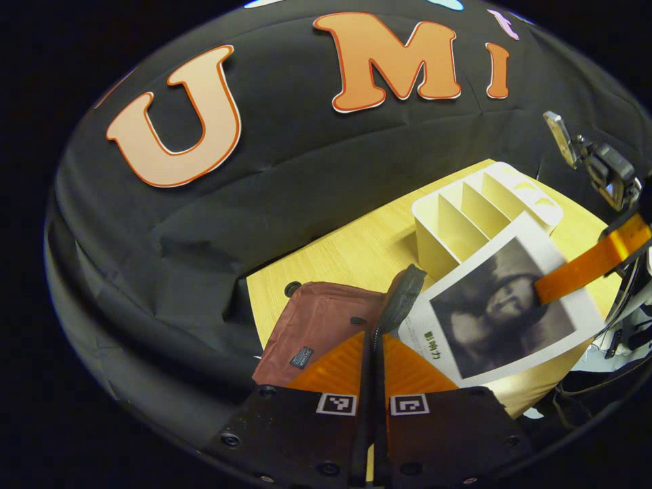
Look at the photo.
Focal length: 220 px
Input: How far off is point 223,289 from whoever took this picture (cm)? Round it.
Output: About 60 cm.
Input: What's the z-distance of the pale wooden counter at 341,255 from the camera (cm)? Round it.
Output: Roughly 63 cm from the viewpoint.
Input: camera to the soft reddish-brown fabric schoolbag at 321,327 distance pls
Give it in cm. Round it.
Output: About 38 cm from the camera.
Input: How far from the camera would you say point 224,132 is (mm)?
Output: I'd say 322 mm.
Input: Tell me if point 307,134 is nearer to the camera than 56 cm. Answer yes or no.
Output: yes
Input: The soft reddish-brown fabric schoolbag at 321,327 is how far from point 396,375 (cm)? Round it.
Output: About 32 cm, straight-line.
